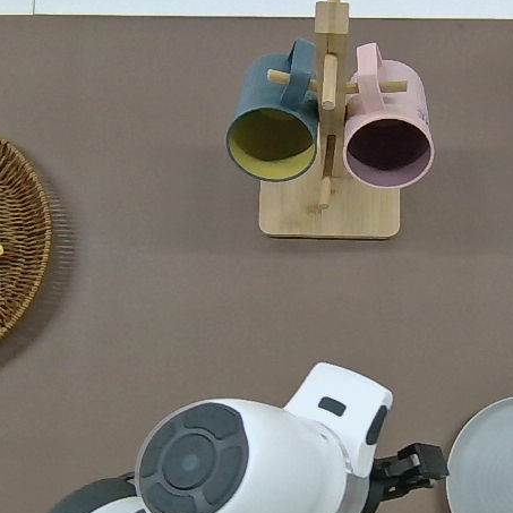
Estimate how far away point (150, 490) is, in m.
0.442
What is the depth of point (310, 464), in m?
0.489
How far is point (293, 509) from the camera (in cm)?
47.7
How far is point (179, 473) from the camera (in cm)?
43.8
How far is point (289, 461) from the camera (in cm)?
46.4
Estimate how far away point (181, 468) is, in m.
0.440
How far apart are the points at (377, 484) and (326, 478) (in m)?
0.110
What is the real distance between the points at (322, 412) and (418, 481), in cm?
15.5
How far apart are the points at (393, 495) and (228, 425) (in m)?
0.263
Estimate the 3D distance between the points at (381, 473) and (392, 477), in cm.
2.7
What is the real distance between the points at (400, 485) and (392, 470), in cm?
3.8
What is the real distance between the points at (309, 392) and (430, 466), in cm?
13.7
